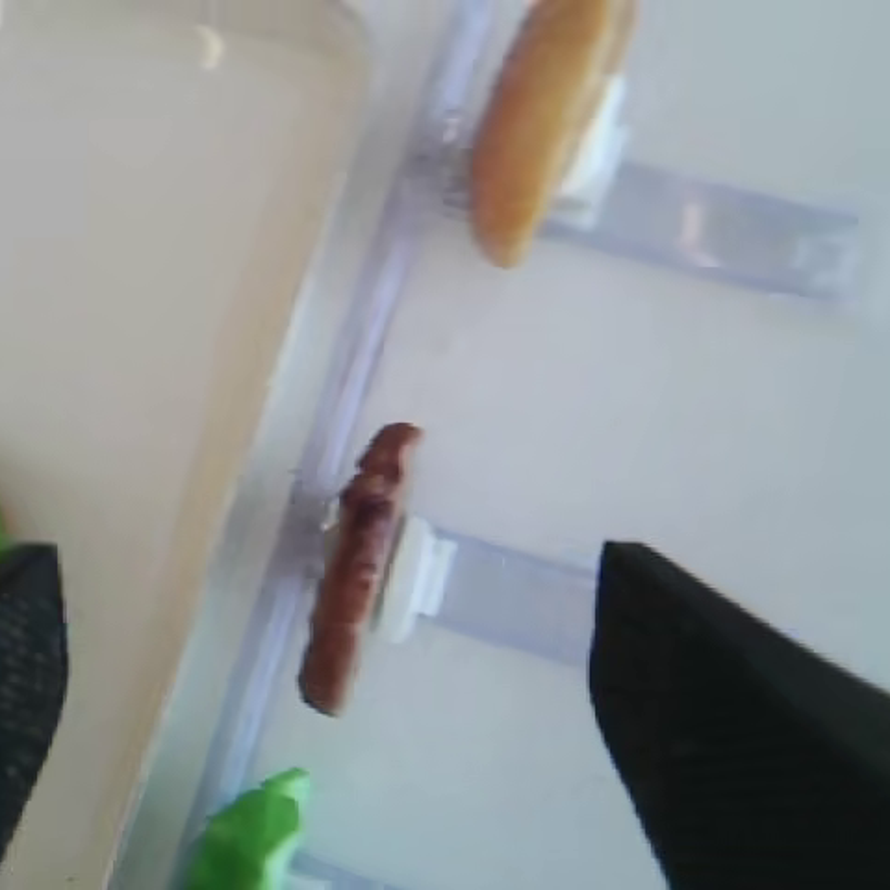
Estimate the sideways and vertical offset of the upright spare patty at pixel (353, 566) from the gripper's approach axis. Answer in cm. 0.7 to the right / 5.9 down
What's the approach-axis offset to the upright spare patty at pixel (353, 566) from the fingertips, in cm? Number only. 10.6
